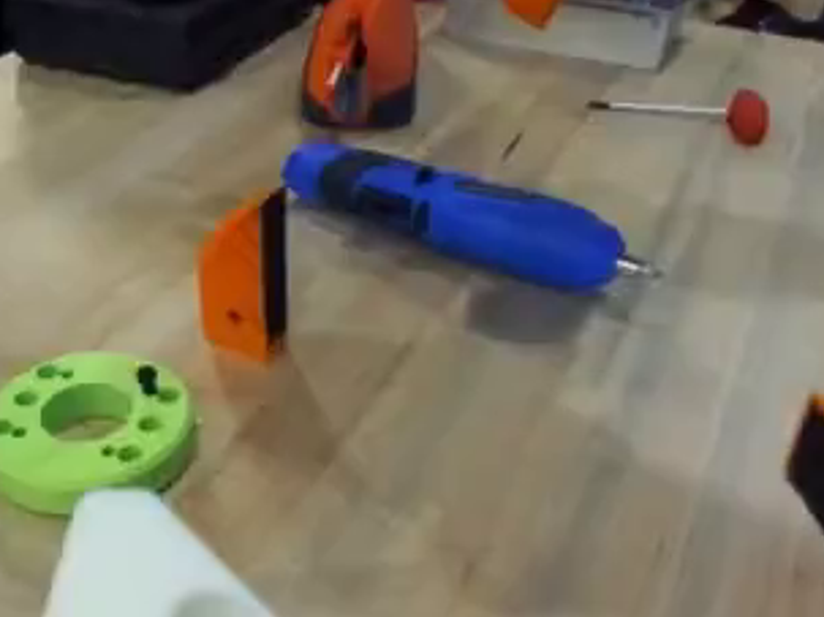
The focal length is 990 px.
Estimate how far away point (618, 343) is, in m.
0.499
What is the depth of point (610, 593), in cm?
37.0
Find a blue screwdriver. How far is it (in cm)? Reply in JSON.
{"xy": [518, 232], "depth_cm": 51.6}
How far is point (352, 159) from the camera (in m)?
0.579
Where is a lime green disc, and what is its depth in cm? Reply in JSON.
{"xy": [88, 422], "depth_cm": 43.8}
